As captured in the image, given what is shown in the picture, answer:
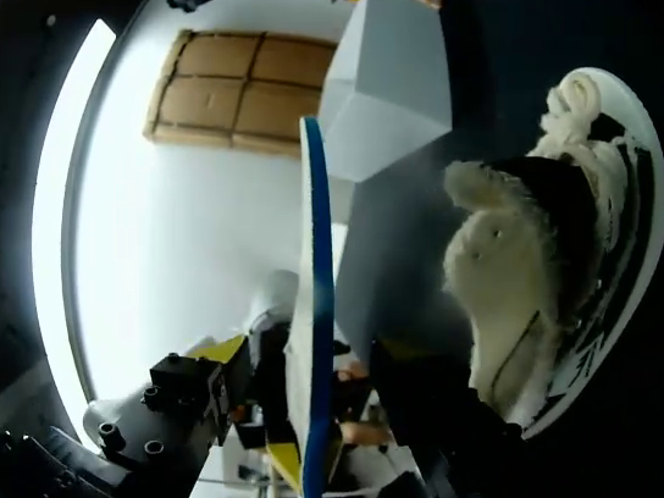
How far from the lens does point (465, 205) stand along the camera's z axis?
0.10 metres

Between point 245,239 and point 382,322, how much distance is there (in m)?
1.19

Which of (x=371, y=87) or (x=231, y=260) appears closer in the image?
(x=371, y=87)

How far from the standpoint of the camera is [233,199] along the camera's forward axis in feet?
4.56

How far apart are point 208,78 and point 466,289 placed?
1641 millimetres

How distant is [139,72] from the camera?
1.12 m

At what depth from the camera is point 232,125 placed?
1.23 meters

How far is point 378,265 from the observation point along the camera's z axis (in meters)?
0.47

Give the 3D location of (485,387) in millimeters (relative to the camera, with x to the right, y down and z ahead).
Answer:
(115, 102, 147)

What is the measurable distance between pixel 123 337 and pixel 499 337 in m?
2.08

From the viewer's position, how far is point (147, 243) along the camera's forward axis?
1.32 metres

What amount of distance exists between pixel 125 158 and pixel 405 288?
5.885 feet

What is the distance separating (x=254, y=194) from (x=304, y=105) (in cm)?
58.1

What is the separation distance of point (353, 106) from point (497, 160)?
18.6 cm

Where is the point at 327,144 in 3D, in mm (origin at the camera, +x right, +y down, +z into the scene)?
(-6, -186, 438)

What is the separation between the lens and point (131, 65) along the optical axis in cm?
108.3

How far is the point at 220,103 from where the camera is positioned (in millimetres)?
1190

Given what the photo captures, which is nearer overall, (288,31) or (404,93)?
(404,93)

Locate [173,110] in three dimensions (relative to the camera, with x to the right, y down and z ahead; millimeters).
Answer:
(-904, -813, 1144)

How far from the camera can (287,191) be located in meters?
1.44
